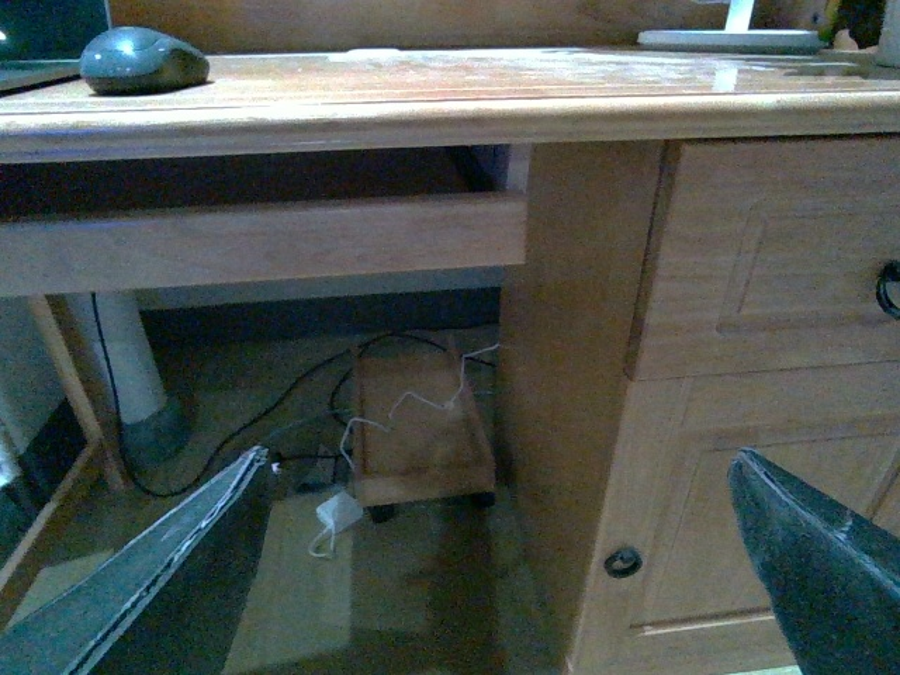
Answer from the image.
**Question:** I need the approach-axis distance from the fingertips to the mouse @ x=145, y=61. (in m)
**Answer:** 0.344

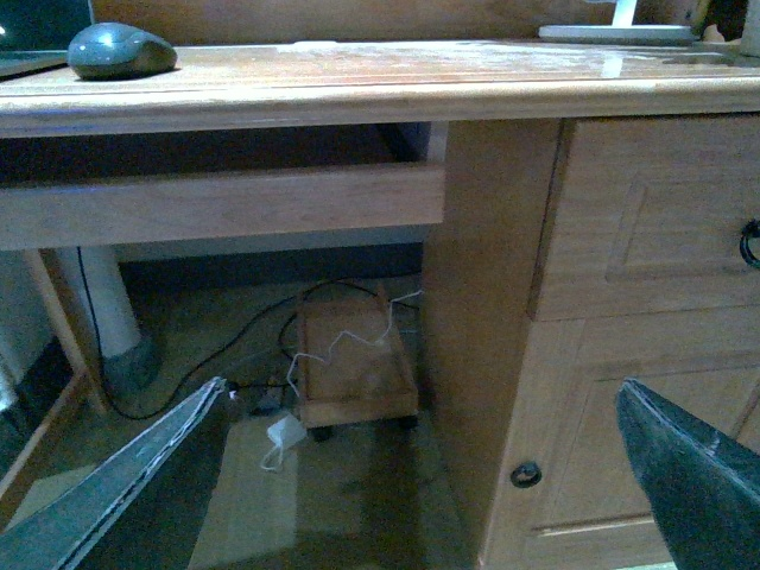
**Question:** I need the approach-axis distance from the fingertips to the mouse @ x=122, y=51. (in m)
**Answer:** 0.346

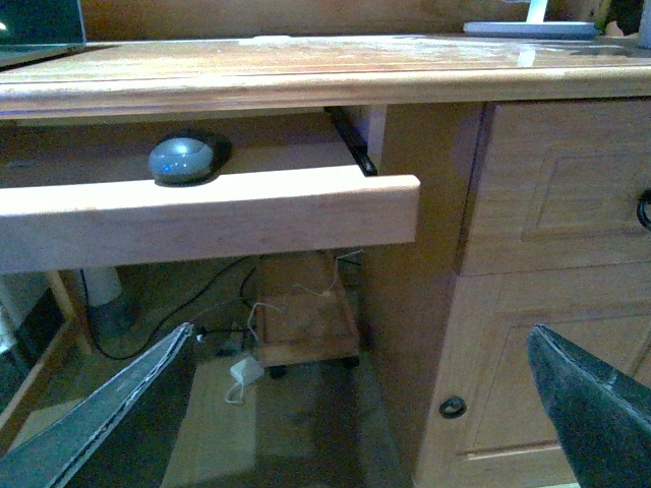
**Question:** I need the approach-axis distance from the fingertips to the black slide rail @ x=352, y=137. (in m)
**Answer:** 0.301

